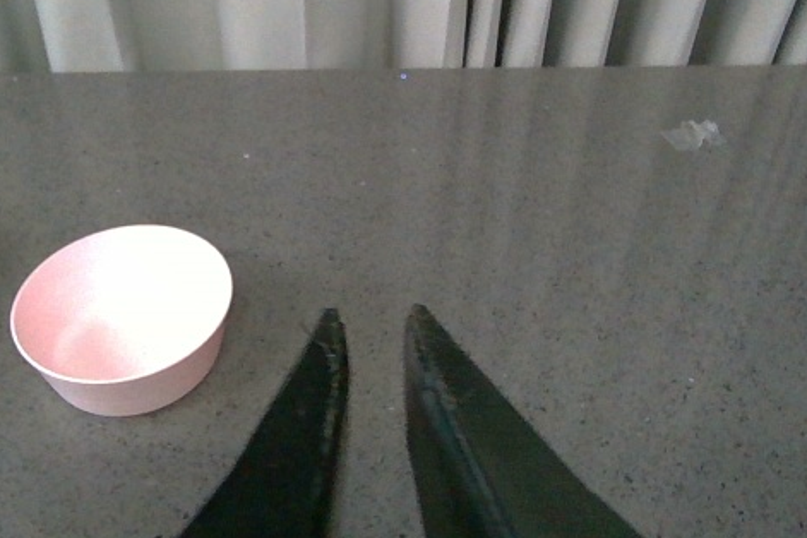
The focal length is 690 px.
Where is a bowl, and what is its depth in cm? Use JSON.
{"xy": [119, 317], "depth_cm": 42.2}
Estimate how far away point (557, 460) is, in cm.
7.0
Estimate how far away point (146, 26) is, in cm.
73.8
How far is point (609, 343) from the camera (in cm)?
40.8
